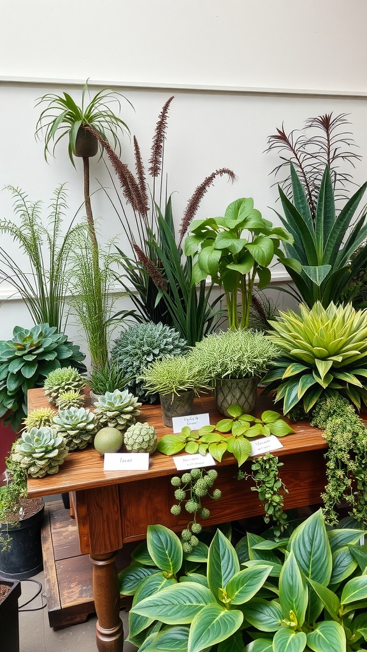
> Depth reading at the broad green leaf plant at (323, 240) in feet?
7.5
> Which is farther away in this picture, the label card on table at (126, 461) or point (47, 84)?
point (47, 84)
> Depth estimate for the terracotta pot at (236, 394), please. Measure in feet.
6.1
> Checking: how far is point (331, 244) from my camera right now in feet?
7.4
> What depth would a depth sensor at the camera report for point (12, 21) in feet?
7.4
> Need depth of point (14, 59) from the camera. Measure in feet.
7.5
